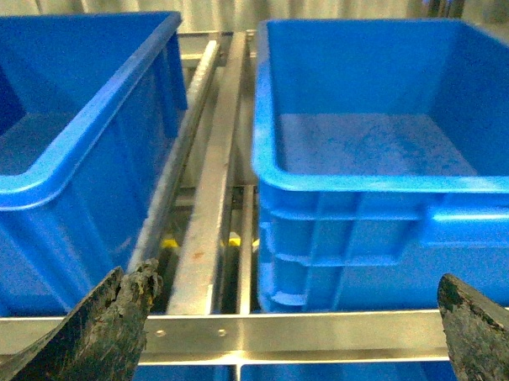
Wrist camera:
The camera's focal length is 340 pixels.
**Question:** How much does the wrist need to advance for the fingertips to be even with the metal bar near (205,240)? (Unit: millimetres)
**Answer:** ~201 millimetres

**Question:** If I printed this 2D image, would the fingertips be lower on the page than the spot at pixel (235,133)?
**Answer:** yes

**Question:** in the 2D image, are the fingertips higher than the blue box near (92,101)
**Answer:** no

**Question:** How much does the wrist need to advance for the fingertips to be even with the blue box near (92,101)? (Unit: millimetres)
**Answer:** ~217 millimetres

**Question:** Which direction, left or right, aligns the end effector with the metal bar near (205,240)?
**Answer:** left

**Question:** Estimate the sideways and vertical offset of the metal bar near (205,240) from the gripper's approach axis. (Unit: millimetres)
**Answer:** 71 millimetres to the left; 130 millimetres down

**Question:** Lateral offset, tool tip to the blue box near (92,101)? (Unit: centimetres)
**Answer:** 15.9 centimetres to the left

